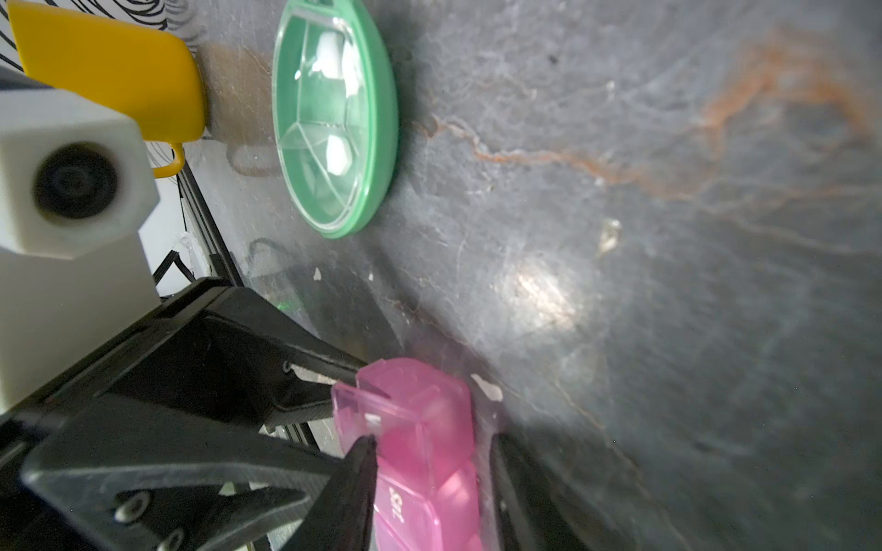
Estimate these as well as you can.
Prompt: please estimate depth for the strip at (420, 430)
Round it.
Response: ~8 centimetres

